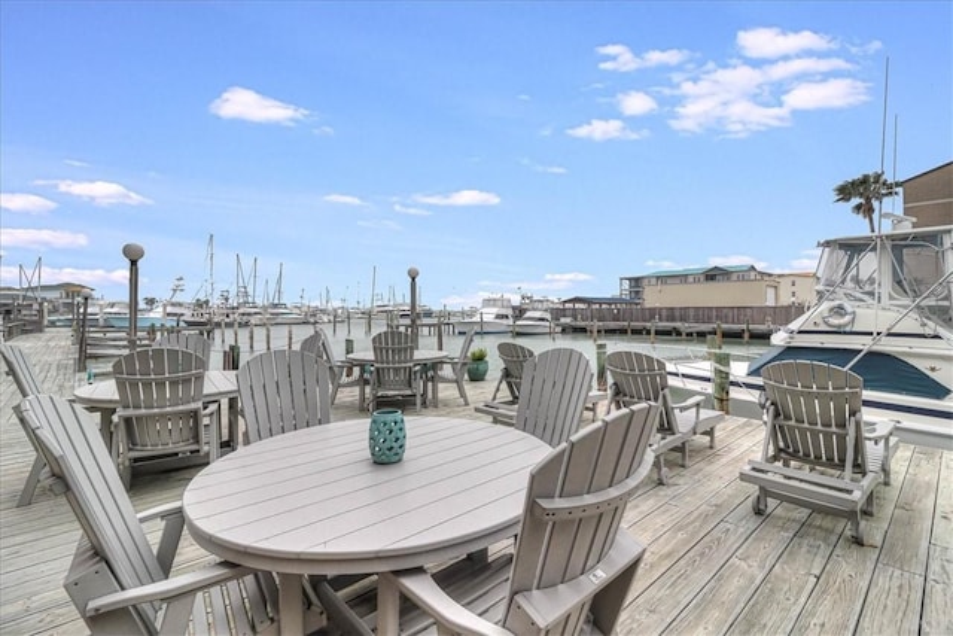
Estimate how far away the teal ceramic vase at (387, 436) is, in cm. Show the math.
Edge pixels: (387, 408), (387, 464)
True size ≈ 21.2 cm
Apparent size = 464 - 408 = 56 px
Focal length ≈ 440 px
Depth = focal length * true size / apparent size = 440 * 21.2 / 56 = 166.6 cm
